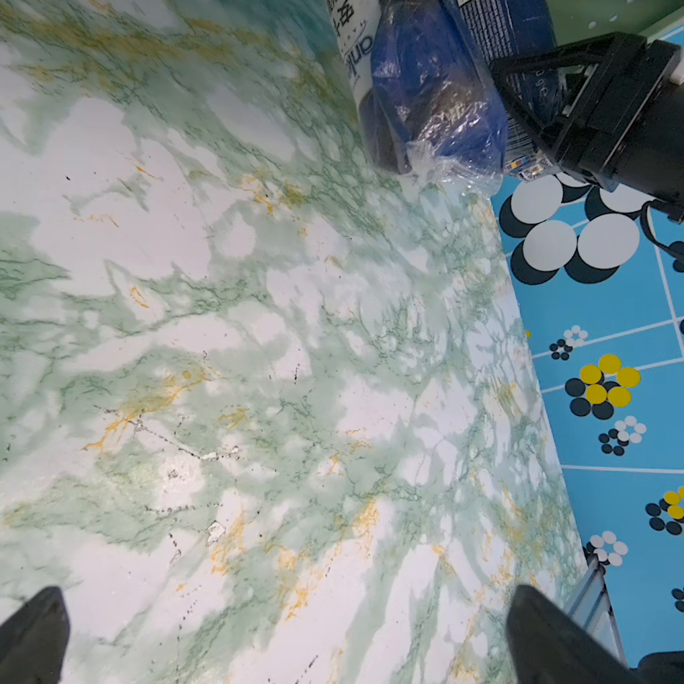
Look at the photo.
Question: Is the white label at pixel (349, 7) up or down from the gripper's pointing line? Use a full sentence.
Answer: To aim directly at the white label at pixel (349, 7), the end effector must shift, in its own frame, up.

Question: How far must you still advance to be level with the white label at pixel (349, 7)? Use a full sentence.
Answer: The approach depth from the fingertips to the white label at pixel (349, 7) is about 0.147 meters.

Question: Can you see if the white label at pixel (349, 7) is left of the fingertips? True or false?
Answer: False.

